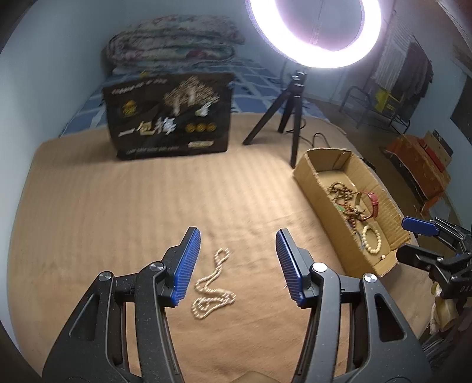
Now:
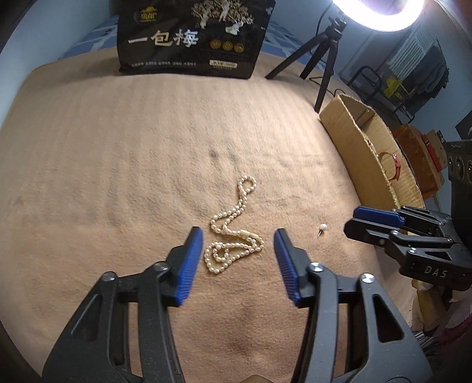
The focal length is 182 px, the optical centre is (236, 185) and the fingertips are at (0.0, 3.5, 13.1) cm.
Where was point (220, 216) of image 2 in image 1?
[202, 280]
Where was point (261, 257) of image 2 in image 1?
[234, 307]
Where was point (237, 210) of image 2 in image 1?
[214, 275]
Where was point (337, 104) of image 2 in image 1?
[304, 163]
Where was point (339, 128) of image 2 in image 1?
[308, 186]
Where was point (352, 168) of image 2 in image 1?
[324, 219]
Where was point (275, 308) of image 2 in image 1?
[247, 342]
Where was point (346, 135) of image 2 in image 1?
[314, 191]
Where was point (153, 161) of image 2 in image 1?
[152, 242]
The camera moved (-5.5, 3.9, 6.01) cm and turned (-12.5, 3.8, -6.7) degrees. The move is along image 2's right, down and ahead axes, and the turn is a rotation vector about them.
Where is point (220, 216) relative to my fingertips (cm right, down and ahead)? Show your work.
Same point in image 1: (202, 280)
Lens distortion: too large to triangulate
Depth by eye ≈ 16.4 cm
Right of the camera = (x - centre x) * depth / focal length = (220 - 236) * 16.4 / 182 = -1.4 cm
Down from the camera = (y - centre y) * depth / focal length = (216 - 185) * 16.4 / 182 = 2.8 cm
Offset = (right, down, depth) - fingertips = (-1.4, 2.8, 16.4) - (0.0, 3.5, 13.1) = (-1.4, -0.7, 3.3) cm
Is that point where the fingertips would close? no
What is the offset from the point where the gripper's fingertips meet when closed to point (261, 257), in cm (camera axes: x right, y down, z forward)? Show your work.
Same point in image 1: (234, 307)
Lens distortion: too large to triangulate
Depth by eye ≈ 15.9 cm
Right of the camera ≈ 2.3 cm
Down from the camera ≈ 6.7 cm
Offset = (right, down, depth) - fingertips = (2.3, 6.7, 15.9) - (0.0, 3.5, 13.1) = (2.3, 3.2, 2.8) cm
Is that point where the fingertips would close? no
